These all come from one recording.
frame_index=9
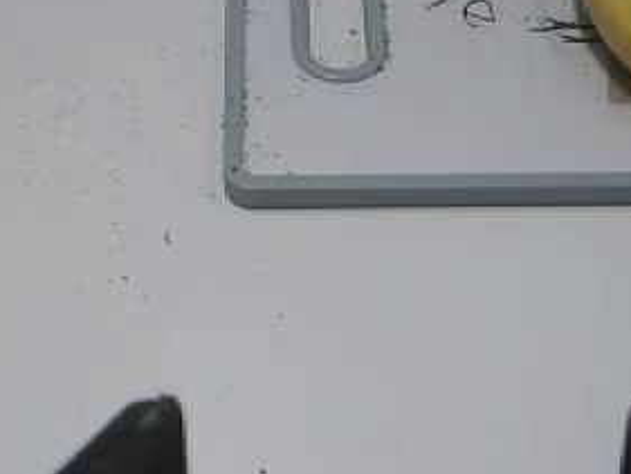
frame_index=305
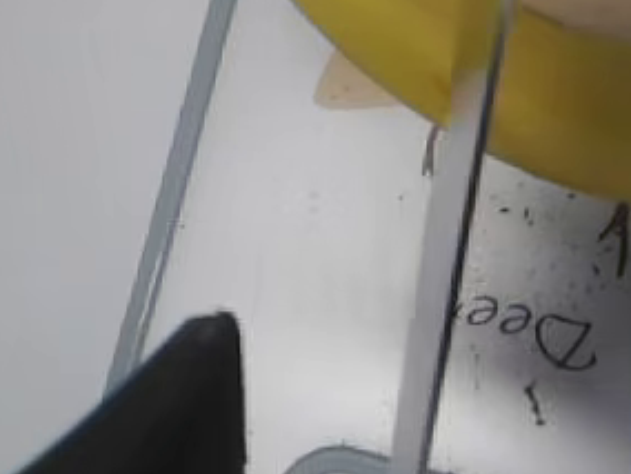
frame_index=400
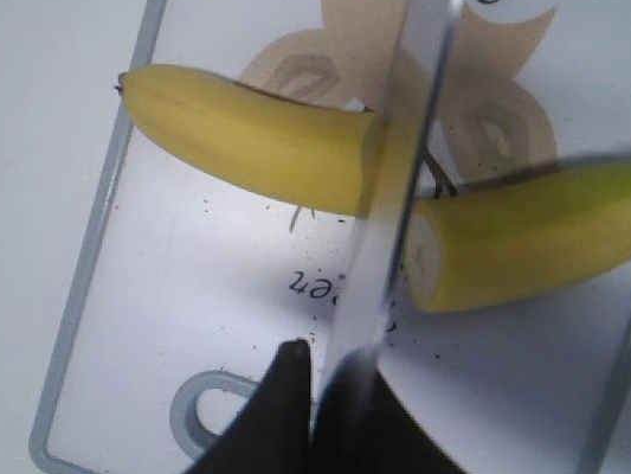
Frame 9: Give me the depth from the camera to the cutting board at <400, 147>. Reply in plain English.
By my estimate, the cutting board at <400, 147> is 42.6 cm from the camera.

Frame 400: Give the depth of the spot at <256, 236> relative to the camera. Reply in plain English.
The picture puts the spot at <256, 236> at a depth of 23.1 cm.

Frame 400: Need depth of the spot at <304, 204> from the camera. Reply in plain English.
Seen from the camera, the spot at <304, 204> lies at a depth of 19.9 cm.

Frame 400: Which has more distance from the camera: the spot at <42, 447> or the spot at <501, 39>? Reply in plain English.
Measured from the camera, the farther of the spot at <501, 39> and the spot at <42, 447> is the spot at <42, 447>.

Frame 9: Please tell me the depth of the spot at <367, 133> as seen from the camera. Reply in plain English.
The distance between the lens and the spot at <367, 133> is 42.9 cm.

